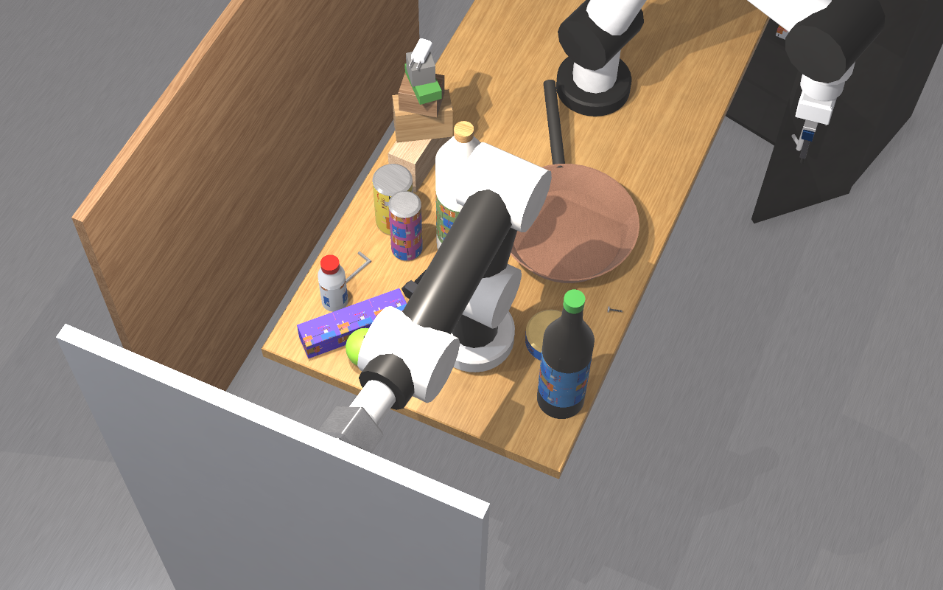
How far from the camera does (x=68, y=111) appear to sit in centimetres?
343.2

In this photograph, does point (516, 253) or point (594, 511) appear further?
point (594, 511)

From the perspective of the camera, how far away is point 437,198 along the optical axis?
2263mm

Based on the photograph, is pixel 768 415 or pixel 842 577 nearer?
pixel 842 577

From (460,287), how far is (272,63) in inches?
33.62

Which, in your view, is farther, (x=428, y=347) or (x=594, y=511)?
(x=594, y=511)

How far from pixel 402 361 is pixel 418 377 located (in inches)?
1.22

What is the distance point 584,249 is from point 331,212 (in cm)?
100.9

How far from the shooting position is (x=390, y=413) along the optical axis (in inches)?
118.54

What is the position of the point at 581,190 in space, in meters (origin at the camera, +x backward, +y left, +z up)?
(-2.457, -0.192, 0.181)

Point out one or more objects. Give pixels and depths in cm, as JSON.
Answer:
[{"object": "hex key", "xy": [361, 267], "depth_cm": 237.1}, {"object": "block", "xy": [423, 123], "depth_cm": 238.1}]

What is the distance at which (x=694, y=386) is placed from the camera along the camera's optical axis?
3.054 m

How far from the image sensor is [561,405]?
2191mm

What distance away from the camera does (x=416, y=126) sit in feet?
7.824

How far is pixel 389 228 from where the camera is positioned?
7.848 ft

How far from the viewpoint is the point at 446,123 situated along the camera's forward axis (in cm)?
239.0

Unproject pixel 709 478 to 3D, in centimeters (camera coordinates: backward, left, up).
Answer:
(-294.0, -49.6, -38.1)

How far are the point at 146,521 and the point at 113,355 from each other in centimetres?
54.8
